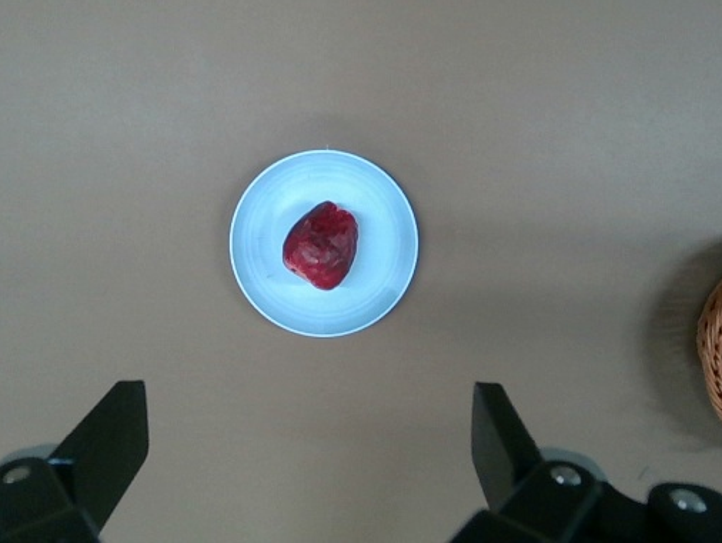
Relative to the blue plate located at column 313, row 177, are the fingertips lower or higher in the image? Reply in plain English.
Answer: In the image, the fingertips appear lower than the blue plate located at column 313, row 177.
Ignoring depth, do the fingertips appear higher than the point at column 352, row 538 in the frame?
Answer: Yes.
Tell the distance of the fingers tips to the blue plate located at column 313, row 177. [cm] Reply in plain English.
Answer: That's about 44.2 centimetres.
